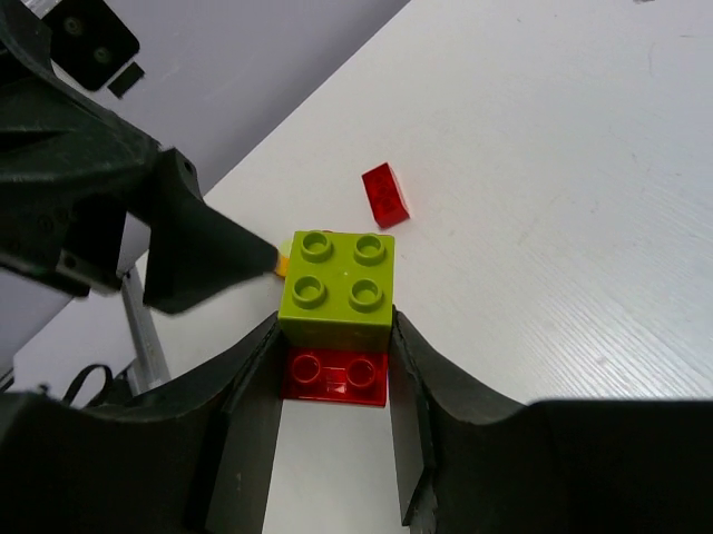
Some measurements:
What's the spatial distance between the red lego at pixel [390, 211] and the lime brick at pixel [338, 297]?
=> 31.8 centimetres
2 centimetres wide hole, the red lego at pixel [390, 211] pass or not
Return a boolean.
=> False
